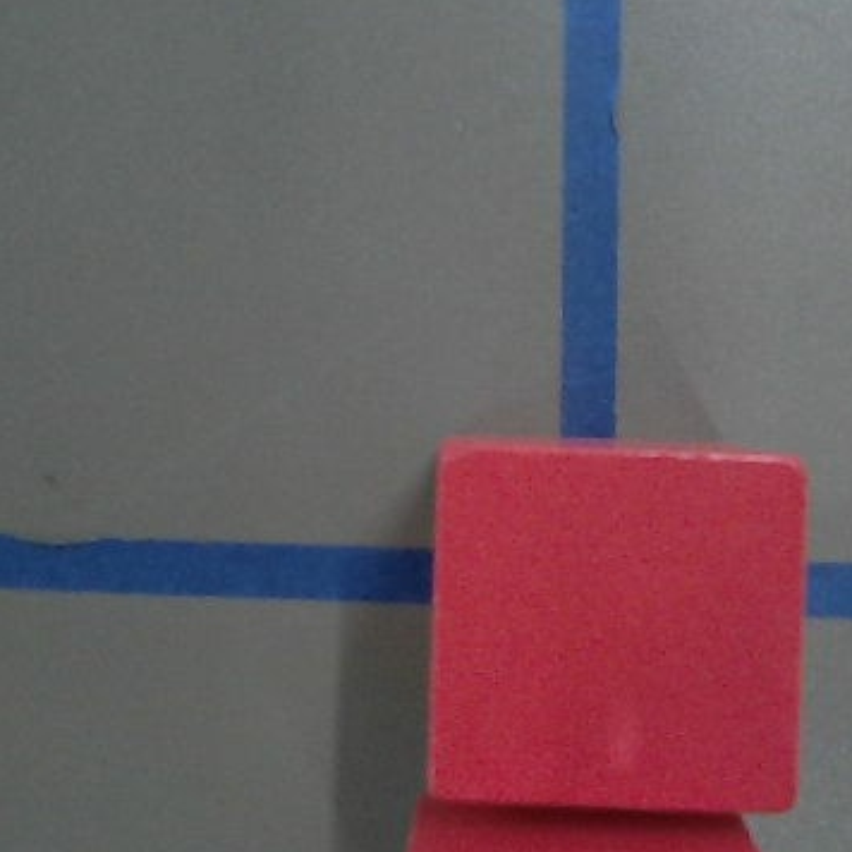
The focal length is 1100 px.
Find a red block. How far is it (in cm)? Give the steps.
Position in the image: (618, 580)
Endpoints: (433, 618), (801, 633)
Span in the image = √((801 − 433)² + (633 − 618)²) = 368 px
Physical span ≈ 5.1 cm
Depth = focal length × physical span ÷ span in the image = 1100 × 5.1 ÷ 368 = 15.2 cm
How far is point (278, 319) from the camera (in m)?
0.200
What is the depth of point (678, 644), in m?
0.151
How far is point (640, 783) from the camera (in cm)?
15.1
